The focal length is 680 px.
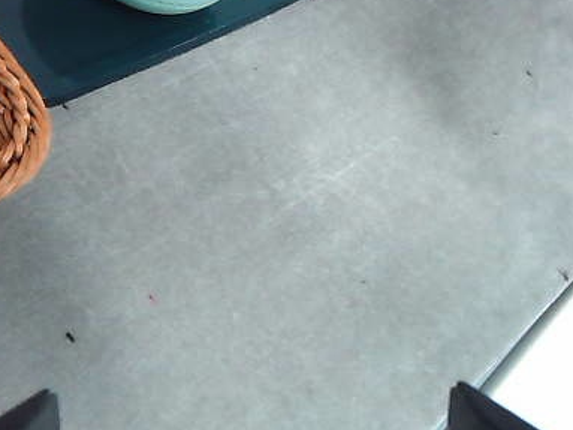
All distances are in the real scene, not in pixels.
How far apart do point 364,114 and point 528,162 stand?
0.430 feet

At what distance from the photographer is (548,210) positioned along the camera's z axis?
1.558ft

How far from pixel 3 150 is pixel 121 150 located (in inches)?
3.78

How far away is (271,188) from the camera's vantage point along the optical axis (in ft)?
1.270

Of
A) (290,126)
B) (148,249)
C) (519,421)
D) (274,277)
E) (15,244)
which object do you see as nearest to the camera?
(519,421)

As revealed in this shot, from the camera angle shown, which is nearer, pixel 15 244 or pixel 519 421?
pixel 519 421

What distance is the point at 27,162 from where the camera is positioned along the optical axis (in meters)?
0.267

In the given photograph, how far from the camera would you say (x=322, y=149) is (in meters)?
0.414

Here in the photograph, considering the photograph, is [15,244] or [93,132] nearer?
[15,244]

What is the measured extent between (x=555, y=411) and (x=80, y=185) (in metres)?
0.302

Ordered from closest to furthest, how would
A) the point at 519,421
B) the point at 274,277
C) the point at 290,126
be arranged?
1. the point at 519,421
2. the point at 274,277
3. the point at 290,126

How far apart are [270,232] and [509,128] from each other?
215mm

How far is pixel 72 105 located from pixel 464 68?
0.922ft

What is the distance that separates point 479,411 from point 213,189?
10.84 inches

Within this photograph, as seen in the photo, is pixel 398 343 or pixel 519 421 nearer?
pixel 519 421

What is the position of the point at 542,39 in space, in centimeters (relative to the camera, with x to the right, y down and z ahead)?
(19.9, -13.6, 54.8)

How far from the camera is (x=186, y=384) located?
32.2cm

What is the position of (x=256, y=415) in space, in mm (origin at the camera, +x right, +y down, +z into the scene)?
(-15, 99, 331)

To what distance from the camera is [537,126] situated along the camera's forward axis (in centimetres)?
50.5

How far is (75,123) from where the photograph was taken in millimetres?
352

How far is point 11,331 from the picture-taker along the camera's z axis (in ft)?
0.977

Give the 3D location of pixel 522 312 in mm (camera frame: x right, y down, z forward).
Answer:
(147, 61, 429)

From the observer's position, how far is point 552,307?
0.445 metres
